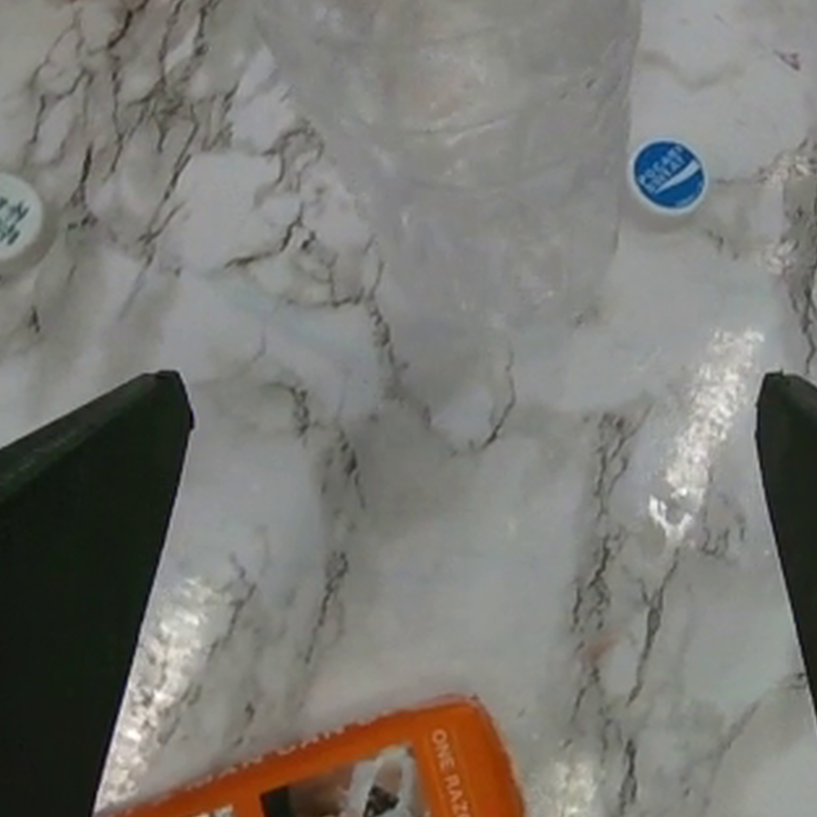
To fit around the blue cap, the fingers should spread 1.0 in.
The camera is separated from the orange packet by 10.3 in.
